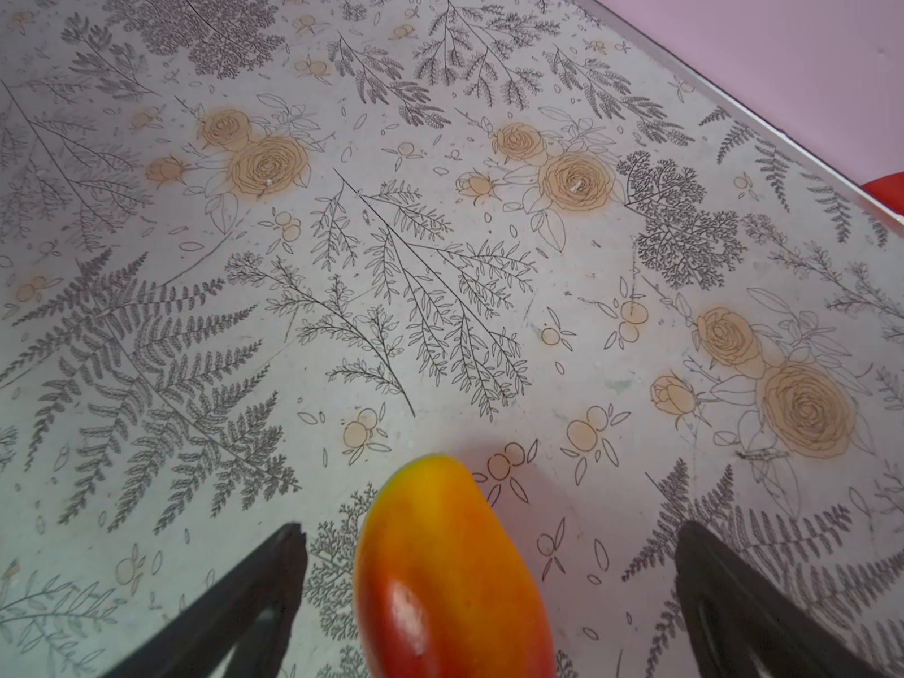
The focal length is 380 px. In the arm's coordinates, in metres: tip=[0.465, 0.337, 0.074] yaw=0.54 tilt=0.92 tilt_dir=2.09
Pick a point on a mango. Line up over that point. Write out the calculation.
Mango: pixel (449, 611)
Where the gripper would land: (484, 543)
Offset right in the image ≈ -0.009 m
Offset up in the image ≈ -0.015 m
Image right, in the arm's axes = (cos(yaw), sin(yaw)) = (cos(0.54), sin(0.54)) = (0.858, 0.514)
Image up, in the arm's axes = (-sin(yaw), cos(yaw)) = (-0.514, 0.858)
Move = offset right * image right + offset up * image up = -0.009 * (0.858, 0.514) + (-0.015) * (-0.514, 0.858) = (0.000, -0.017) m
Target = tip + move = (0.465, 0.337) + (0.000, -0.017) = (0.465, 0.320) m
Length of the move = sqrt(0.000^2 + (-0.017)^2) = 0.017 m
Already lined up (within 0.02 m)? 0.017 < 0.02, so yes
